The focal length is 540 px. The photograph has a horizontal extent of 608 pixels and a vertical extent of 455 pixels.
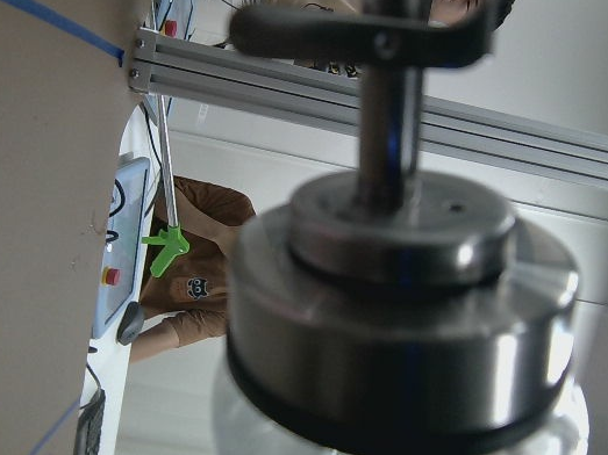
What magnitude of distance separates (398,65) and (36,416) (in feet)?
1.72

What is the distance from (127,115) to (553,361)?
52.8 cm

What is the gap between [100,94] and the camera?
20.50 inches

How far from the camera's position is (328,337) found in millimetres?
164

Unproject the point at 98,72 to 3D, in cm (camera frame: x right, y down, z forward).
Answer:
(-19.2, -14.5, 50.5)

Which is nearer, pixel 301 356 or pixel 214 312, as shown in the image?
pixel 301 356

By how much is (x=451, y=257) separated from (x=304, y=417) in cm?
7.0

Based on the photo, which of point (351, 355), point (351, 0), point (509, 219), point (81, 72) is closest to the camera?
point (351, 355)

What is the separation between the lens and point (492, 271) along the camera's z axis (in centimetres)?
18.6

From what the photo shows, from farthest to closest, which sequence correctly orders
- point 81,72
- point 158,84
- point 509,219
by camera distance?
point 158,84 → point 81,72 → point 509,219

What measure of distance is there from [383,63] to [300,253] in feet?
0.23

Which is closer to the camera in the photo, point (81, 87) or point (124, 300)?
point (81, 87)

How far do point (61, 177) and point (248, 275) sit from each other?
0.34 meters

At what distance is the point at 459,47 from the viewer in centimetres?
16.2

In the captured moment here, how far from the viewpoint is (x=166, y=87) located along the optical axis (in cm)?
58.3

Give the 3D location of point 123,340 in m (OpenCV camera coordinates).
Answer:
(-0.400, 0.252, 1.216)

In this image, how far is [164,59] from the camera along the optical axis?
1.889ft

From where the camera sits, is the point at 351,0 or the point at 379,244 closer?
the point at 379,244

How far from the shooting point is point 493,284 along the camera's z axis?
0.19 m

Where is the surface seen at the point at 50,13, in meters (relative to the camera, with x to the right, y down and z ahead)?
(-0.183, -0.155, 0.390)

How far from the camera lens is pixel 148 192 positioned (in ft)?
3.85

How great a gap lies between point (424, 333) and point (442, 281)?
0.81 inches

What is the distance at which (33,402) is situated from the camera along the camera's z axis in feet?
1.68
